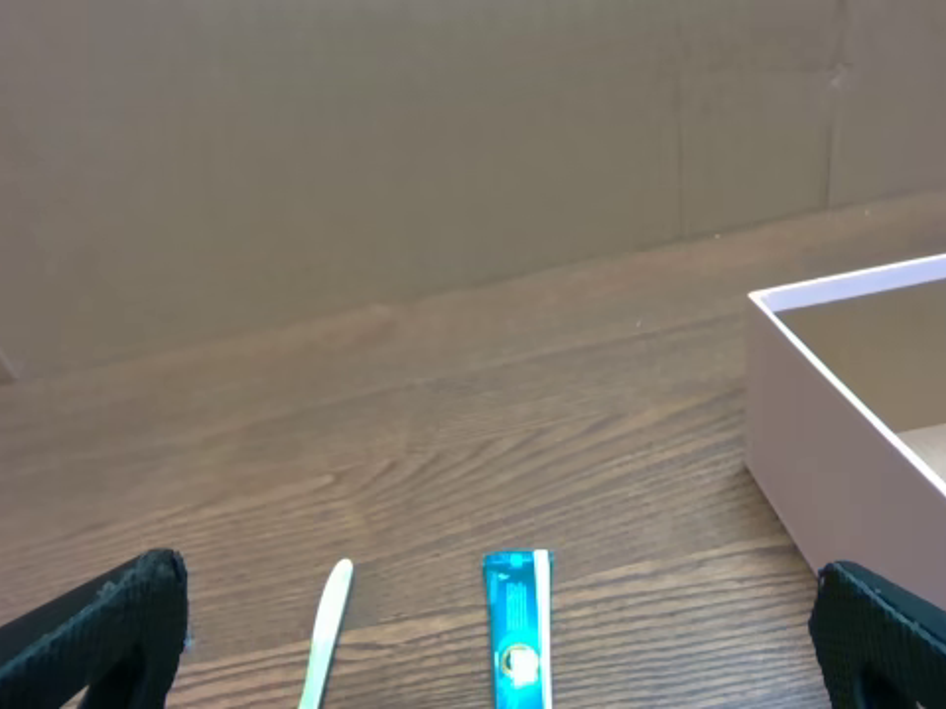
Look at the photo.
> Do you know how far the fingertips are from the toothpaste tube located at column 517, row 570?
21.6cm
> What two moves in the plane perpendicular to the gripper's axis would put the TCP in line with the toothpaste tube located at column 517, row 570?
0.6cm right, then 15.0cm down
